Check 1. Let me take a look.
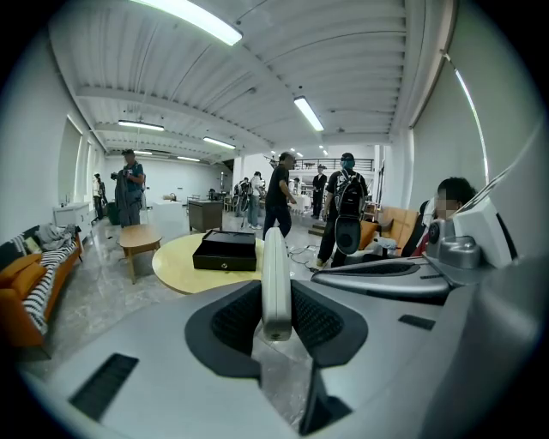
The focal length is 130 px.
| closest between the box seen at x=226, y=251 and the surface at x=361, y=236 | the box seen at x=226, y=251 |
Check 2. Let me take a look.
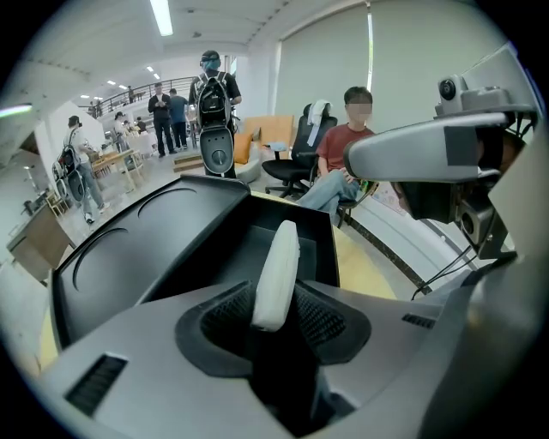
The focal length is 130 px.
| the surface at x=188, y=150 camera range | 311 cm |
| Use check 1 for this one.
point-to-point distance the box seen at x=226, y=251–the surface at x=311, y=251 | 216 cm |
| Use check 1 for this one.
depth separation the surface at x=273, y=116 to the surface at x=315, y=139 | 102 cm |
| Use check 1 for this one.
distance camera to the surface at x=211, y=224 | 267 cm |
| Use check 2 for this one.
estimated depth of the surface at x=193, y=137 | 307 cm |
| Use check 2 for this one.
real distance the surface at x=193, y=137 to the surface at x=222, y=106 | 308 cm |
